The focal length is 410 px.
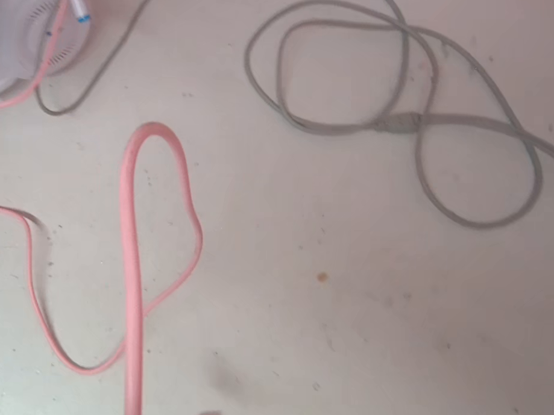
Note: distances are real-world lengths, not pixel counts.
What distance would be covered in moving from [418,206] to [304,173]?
0.092 metres

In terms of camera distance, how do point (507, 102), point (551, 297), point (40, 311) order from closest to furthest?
point (40, 311) < point (551, 297) < point (507, 102)

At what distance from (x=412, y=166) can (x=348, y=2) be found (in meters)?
0.157

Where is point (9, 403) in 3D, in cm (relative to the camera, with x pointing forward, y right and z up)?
(25.7, -19.6, -14.0)

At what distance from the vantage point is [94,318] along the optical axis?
0.954ft

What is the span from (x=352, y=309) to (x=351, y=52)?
0.703 ft

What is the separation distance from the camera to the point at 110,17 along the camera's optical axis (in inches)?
14.44

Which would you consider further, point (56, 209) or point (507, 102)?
point (507, 102)

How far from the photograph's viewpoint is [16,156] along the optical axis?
1.008 feet

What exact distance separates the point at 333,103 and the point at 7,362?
341mm

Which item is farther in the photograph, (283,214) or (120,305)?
(283,214)

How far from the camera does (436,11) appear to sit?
44.6 centimetres

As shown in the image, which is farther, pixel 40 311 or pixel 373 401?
pixel 373 401

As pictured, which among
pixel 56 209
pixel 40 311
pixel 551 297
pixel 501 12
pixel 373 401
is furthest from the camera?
pixel 501 12

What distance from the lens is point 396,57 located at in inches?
16.62

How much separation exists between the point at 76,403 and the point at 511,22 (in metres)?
0.484

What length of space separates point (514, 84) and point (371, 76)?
11.7cm

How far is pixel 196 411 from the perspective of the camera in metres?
0.294

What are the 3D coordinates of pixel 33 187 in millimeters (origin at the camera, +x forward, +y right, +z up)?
(304, -205, 17)

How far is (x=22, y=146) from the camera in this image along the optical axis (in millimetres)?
311

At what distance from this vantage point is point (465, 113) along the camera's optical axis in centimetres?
42.0

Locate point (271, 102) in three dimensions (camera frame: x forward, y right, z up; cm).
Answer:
(37.8, -0.9, 8.6)

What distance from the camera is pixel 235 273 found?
0.330 metres
